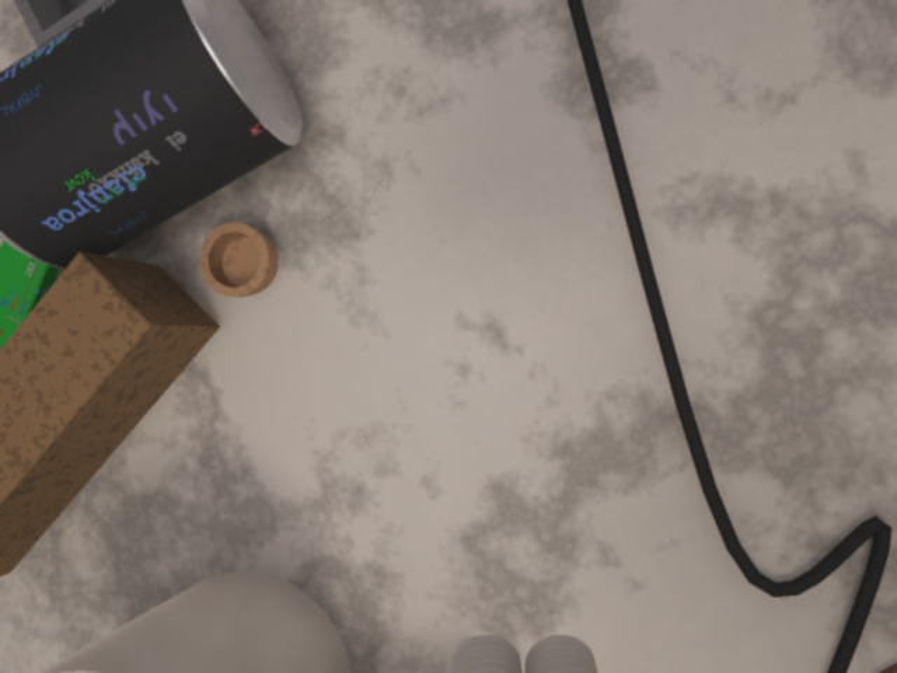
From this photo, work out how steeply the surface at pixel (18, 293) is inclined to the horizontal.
Approx. 0 deg

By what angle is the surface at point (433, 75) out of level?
Approx. 0 deg

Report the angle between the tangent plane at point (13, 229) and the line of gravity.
Approx. 46 deg

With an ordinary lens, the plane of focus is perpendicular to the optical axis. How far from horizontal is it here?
Approx. 11 deg

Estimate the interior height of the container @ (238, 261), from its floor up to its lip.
Approx. 10 millimetres

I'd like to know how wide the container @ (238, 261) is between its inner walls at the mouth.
Approx. 23 millimetres

